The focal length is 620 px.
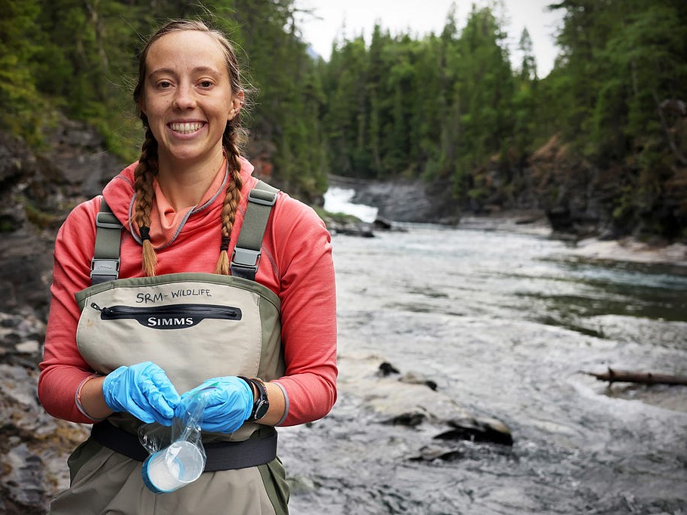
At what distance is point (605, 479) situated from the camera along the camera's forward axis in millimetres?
5347

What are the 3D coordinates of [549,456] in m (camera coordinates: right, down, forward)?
(1.93, 1.86, 5.80)

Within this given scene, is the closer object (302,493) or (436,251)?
(302,493)

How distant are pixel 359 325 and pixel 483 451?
6099 mm

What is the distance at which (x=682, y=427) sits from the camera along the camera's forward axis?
6.64m

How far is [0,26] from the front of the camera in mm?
9688

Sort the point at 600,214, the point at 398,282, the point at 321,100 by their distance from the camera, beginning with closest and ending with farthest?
1. the point at 398,282
2. the point at 600,214
3. the point at 321,100

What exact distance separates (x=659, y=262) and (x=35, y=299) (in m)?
24.0

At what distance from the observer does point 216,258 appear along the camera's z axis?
1.75 m

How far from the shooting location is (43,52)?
1810cm

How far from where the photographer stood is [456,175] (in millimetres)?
67648

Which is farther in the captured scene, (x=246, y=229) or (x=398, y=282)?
(x=398, y=282)

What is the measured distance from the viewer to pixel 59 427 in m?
4.80

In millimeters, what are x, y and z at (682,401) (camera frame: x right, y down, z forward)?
(4130, 1753, 7584)

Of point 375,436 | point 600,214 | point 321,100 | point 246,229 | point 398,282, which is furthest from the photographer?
point 321,100

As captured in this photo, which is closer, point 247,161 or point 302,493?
point 247,161

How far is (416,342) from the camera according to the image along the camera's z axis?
34.5 ft

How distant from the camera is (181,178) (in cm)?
185

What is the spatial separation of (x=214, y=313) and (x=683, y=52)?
3548 cm

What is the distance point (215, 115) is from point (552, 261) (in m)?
26.0

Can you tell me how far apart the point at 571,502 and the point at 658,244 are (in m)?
26.8

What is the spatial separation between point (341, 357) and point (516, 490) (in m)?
4.00

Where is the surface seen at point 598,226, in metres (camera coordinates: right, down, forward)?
(16.33, -1.96, 39.88)
